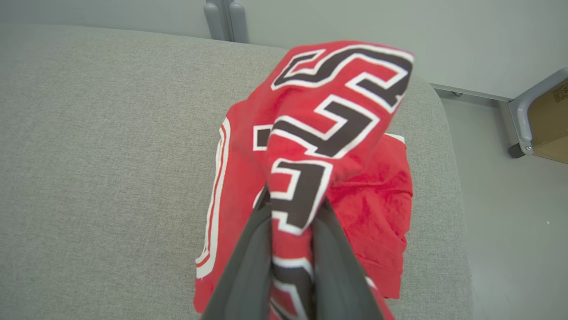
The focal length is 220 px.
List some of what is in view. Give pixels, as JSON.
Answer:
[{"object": "red basketball jersey", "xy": [337, 111]}]

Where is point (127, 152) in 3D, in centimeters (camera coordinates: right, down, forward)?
(-17.4, -0.7, 23.9)

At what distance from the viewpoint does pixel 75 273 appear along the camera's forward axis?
7.95 inches

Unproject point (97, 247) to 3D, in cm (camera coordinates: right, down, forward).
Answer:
(-18.6, 8.8, 21.0)

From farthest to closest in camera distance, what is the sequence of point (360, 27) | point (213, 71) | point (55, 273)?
point (360, 27), point (213, 71), point (55, 273)

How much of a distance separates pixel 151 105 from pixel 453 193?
37.7cm

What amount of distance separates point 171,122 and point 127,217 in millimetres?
113

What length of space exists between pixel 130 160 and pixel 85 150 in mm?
53

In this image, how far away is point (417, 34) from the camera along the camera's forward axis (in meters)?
0.484

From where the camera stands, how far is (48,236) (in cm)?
20.7

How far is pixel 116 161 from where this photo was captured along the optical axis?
235mm

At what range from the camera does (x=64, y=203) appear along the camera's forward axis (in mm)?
218

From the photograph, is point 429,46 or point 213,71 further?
point 429,46

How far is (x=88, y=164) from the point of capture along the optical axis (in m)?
0.232

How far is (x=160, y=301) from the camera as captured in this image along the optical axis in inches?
8.06

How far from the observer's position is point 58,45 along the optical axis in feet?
0.935

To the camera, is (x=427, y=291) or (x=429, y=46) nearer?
(x=427, y=291)

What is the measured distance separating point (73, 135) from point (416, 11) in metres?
0.617
